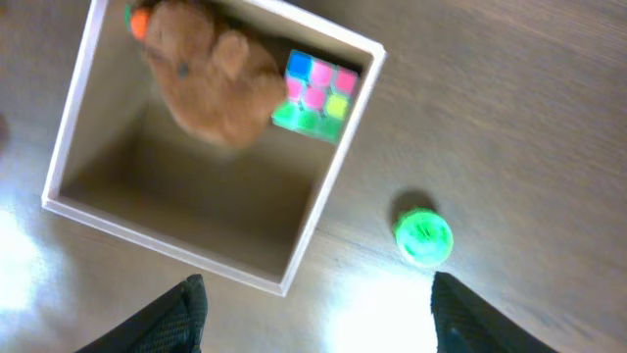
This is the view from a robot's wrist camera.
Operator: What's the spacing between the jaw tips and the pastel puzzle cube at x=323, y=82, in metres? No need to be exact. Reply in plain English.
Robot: The straight-line distance between the gripper tips and the pastel puzzle cube at x=323, y=82 is 0.19 metres.
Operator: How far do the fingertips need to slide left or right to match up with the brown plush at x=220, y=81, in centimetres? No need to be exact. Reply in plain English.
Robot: The side offset from the fingertips to the brown plush at x=220, y=81 works out to 7 centimetres left.
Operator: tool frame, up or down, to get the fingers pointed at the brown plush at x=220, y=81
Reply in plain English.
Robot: In the gripper frame, pointing straight at the brown plush at x=220, y=81 requires the gripper to move up.
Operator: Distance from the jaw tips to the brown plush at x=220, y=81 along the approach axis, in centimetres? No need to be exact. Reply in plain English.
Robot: Moving straight along its axis, the tool tip reaches the level of the brown plush at x=220, y=81 after 16 centimetres.
